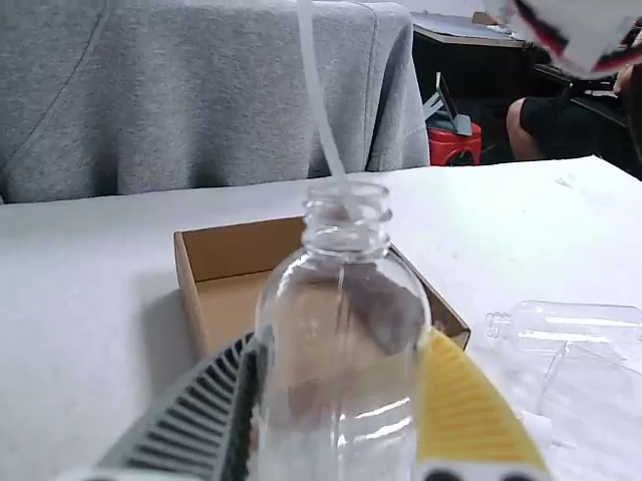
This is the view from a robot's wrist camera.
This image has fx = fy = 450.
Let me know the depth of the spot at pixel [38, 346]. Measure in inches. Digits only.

13.0

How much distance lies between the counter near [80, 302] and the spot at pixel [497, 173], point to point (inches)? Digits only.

20.6

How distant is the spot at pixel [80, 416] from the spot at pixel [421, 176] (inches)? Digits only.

18.7

